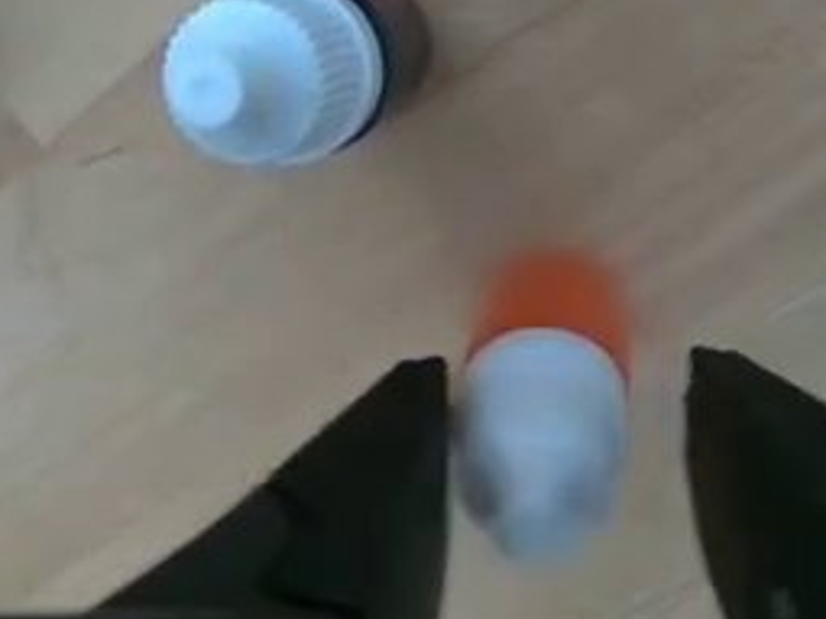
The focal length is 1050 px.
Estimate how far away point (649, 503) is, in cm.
13.5
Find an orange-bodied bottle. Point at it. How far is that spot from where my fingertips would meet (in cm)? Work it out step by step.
Where the fingertips would meet: pixel (559, 378), depth ≈ 11.0 cm
Orange-bodied bottle: pixel (552, 348), depth ≈ 9.9 cm
Forward = object depth − fingertip depth = 9.9 − 11.0 = -1.1 cm
Right of the fingertips ≈ -0.2 cm
Down from the fingertips ≈ -0.5 cm
Straight-line distance = √(forward² + right² + down²) = √((-1.1)² + (-0.2)² + (-0.5)²) = 1.2 cm
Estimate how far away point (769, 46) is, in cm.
12.0
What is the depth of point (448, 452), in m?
0.093
